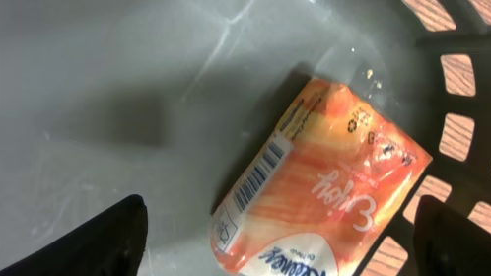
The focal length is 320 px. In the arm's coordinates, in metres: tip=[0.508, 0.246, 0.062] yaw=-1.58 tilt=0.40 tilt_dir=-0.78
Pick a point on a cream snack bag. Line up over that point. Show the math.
Cream snack bag: pixel (310, 205)
Going straight down, the gripper lands at: (241, 157)
Error right in the picture ≈ 0.021 m
Error up in the picture ≈ -0.011 m
Picture right, in the arm's axes = (cos(yaw), sin(yaw)) = (cos(-1.58), sin(-1.58)) = (-0.009, -1.000)
Picture up, in the arm's axes = (-sin(yaw), cos(yaw)) = (1.000, -0.009)
Move = error right · picture right + error up · picture up = 0.021 · (-0.009, -1.000) + (-0.011) · (1.000, -0.009) = (-0.011, -0.021) m
Target = tip + move = (0.508, 0.246) + (-0.011, -0.021) = (0.497, 0.225) m
Distance to move = √((-0.011)² + (-0.021)²) = 0.024 m
Lined up to begin with (within 0.02 m)? 0.024 ≥ 0.02, so no
